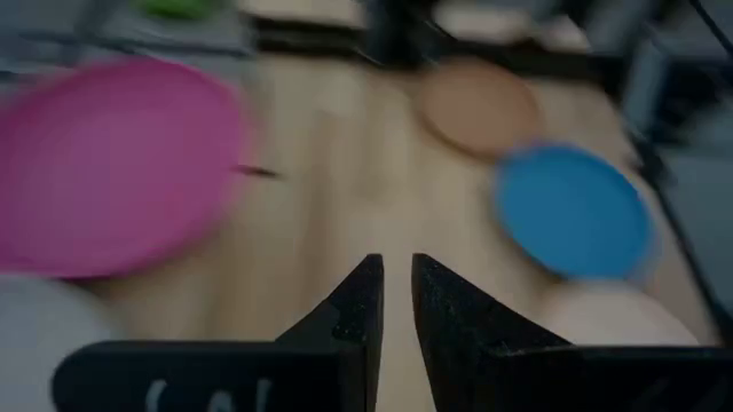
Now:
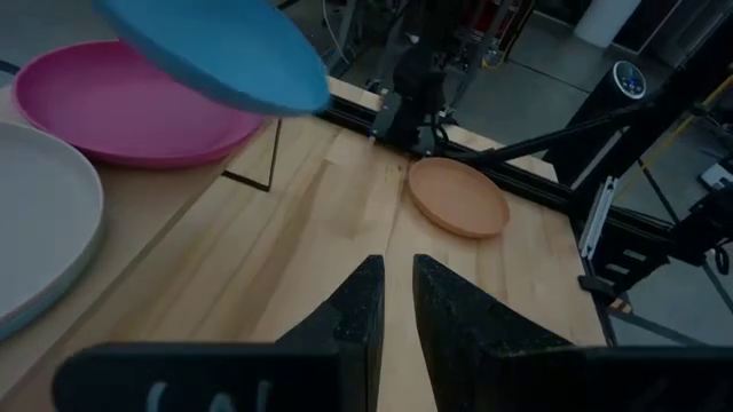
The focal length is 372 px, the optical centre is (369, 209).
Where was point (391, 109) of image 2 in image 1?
[377, 16]
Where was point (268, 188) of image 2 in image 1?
[280, 174]
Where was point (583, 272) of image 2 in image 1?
[628, 149]
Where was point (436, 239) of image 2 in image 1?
[469, 169]
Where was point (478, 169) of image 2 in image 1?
[493, 62]
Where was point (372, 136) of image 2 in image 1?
[365, 62]
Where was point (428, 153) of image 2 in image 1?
[431, 61]
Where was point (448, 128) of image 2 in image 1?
[443, 15]
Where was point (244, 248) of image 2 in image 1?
[279, 257]
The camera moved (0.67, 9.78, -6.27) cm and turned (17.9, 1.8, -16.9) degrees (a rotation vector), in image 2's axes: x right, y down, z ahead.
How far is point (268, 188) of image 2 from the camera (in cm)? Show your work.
In image 1: (280, 174)
Lens distortion: small
With the camera's turn undone = (280, 174) rotated by (-17.9, -1.8, 16.9) degrees = (264, 263)
Parallax in y = 263 - 188 = 75 px
Pixels from centre = 263 - 209 = 54 px
Depth = (focal length * move down - pixels from centre * move ahead) / parallax = (372 * 9.78 - 54 * (-6.27)) / 75 = (3638.16 - (-338.58)) / 75 = 3976.74 / 75 = 53.0 cm
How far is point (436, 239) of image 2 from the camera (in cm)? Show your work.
In image 1: (469, 169)
Lens distortion: small
With the camera's turn undone = (469, 169) rotated by (-17.9, -1.8, 16.9) degrees = (449, 315)
Parallax in y = 315 - 239 = 76 px
Pixels from centre = 315 - 209 = 106 px
Depth = (focal length * move down - pixels from centre * move ahead) / parallax = (372 * 9.78 - 106 * (-6.27)) / 76 = (3638.16 - (-664.62)) / 76 = 4302.78 / 76 = 56.6 cm
